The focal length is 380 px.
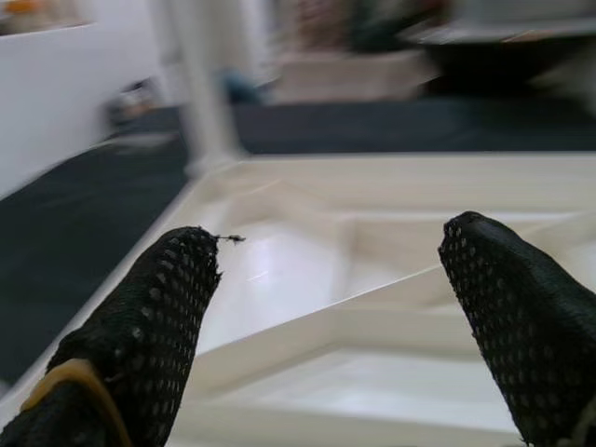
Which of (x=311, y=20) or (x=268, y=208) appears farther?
(x=311, y=20)

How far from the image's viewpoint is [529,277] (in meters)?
0.068

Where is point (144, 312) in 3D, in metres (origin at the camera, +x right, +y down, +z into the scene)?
(-0.027, 0.016, 0.065)

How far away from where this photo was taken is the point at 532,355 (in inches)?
2.50

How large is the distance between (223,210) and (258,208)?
32 millimetres

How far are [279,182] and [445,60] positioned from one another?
2.217 ft

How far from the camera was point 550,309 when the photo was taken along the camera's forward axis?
0.204 ft

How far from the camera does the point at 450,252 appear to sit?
95 millimetres

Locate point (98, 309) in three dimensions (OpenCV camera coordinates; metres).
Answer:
(-0.035, 0.016, 0.064)

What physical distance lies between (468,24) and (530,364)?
905 mm

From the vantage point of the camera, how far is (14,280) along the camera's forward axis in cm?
29.7

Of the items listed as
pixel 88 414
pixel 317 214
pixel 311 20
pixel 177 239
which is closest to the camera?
pixel 88 414

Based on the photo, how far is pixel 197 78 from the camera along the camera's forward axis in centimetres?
33.7

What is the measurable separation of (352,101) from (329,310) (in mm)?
588

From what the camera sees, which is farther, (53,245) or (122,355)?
(53,245)

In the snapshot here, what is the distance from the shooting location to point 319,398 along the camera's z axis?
184 mm

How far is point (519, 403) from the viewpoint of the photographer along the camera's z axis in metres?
0.067

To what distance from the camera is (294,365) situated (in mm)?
198

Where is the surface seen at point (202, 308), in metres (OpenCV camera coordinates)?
(-0.023, 0.021, 0.089)

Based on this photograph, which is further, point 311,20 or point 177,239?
point 311,20

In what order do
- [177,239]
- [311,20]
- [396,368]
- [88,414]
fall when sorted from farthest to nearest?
[311,20]
[396,368]
[177,239]
[88,414]
